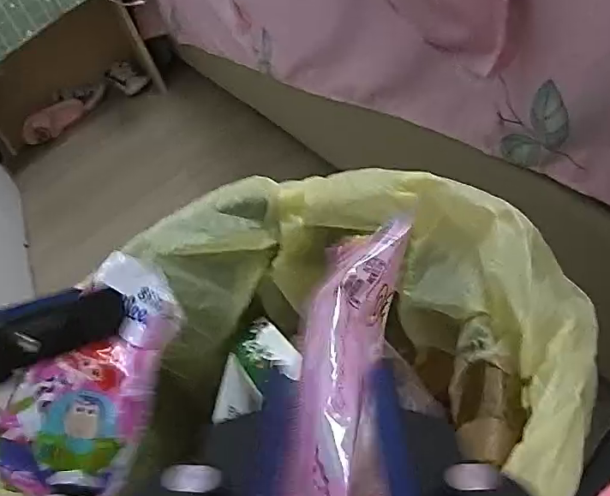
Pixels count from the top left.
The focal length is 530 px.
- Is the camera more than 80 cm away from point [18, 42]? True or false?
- true
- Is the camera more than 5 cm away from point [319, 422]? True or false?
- true
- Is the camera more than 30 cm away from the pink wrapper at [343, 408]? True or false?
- false
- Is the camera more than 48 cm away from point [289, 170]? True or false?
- true
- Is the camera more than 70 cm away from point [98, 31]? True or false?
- true
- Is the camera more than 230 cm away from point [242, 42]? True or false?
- false
